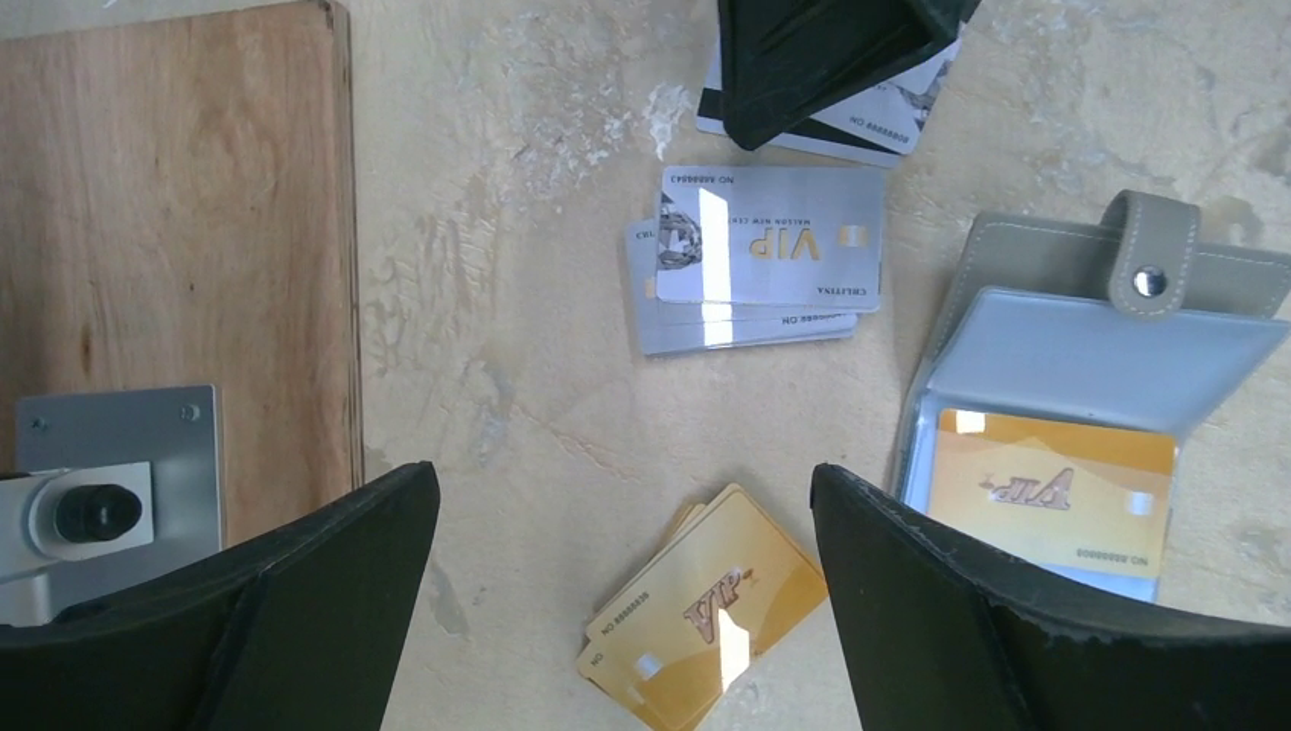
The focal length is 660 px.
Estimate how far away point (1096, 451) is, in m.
0.244
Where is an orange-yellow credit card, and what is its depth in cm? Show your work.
Pixel: (1051, 488)
Opposite edges: (934, 477), (1168, 508)
Size in the image = √((1168 − 934)² + (508 − 477)²) = 236 px
Real size ≈ 8.5 cm
Distance from the camera = focal length × real size / size in the image = 660 × 8.5 / 236 = 23.8 cm
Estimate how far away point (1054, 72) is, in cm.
26.0
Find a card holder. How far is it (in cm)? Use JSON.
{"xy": [1104, 328], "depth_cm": 21.0}
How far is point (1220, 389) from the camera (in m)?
0.222
